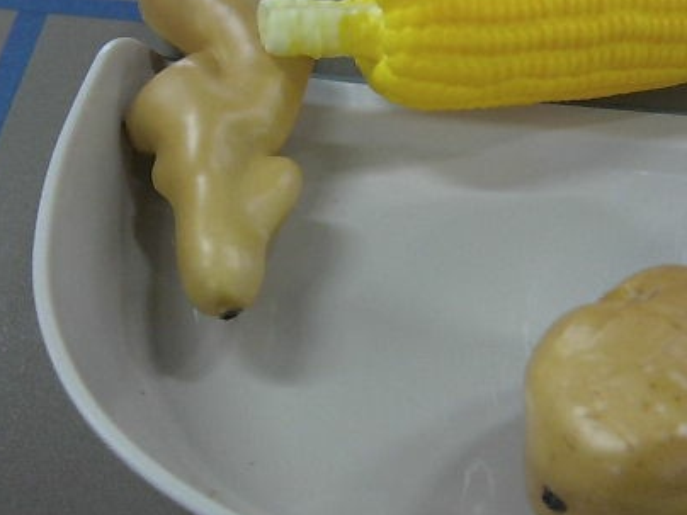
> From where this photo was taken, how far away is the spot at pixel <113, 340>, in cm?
21.1 centimetres
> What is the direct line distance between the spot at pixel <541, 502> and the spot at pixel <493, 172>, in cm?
11.2 centimetres
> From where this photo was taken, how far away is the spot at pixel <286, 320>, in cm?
22.1 centimetres
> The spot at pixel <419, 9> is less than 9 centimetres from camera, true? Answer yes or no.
no
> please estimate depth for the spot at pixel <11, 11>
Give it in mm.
277 millimetres
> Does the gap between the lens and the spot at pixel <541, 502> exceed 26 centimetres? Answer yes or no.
no
